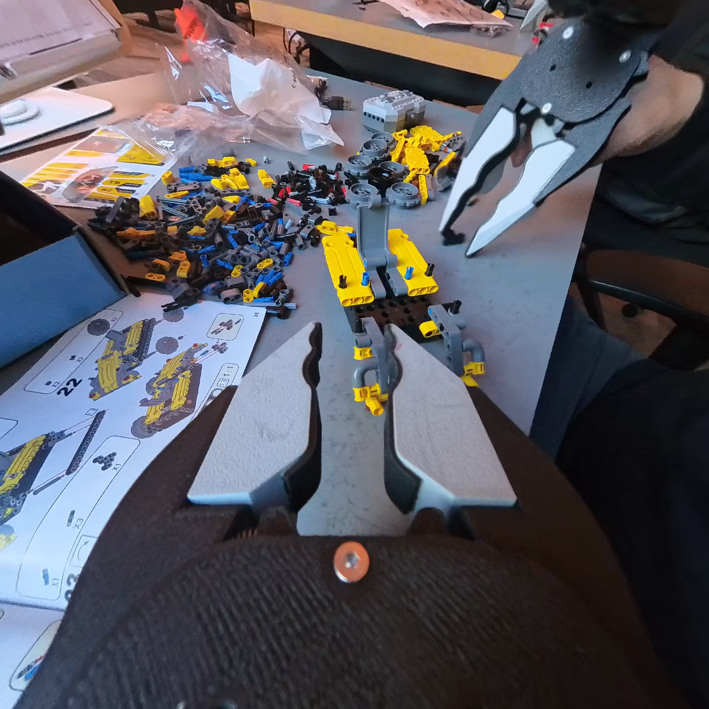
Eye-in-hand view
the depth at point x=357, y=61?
Estimated at 605 mm.
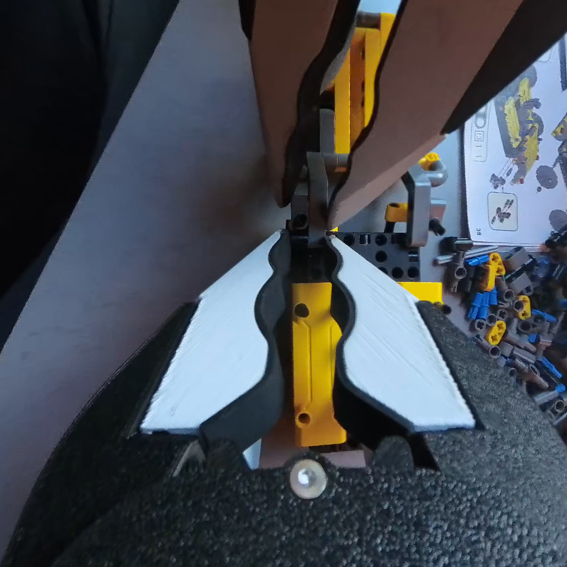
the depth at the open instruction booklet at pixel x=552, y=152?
Estimated at 186 mm.
